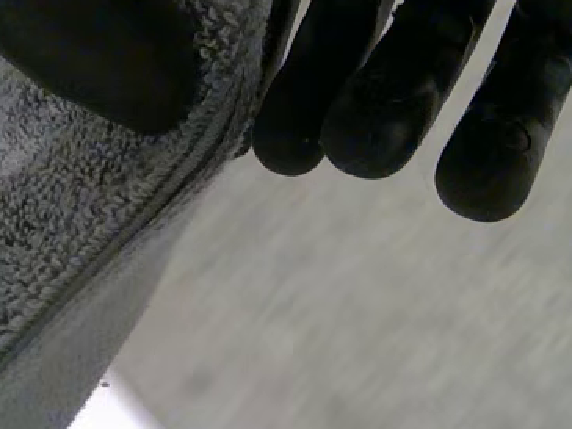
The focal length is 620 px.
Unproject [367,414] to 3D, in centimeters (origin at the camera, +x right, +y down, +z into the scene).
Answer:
(7.6, 18.6, 57.1)

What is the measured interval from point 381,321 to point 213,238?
18.8 centimetres

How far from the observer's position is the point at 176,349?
63.6cm

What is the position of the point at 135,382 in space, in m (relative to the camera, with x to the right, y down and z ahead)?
(-0.159, 0.178, 0.648)

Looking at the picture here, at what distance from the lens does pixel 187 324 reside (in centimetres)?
63.3

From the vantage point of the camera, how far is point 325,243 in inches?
23.35

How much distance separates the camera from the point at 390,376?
56.6 cm

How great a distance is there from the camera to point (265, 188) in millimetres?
615

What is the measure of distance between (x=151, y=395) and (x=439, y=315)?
0.308 metres

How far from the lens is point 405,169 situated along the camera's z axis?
57.4cm

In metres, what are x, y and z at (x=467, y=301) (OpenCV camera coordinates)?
(0.162, 0.078, 0.549)

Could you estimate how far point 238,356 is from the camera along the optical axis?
24.18 inches

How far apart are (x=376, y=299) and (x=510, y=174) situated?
1.568 feet

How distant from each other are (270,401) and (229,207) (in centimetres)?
19.6

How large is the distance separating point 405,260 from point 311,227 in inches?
3.75

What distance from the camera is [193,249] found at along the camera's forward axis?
0.637 meters

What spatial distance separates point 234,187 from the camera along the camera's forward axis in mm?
627

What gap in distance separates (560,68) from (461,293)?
45.8cm
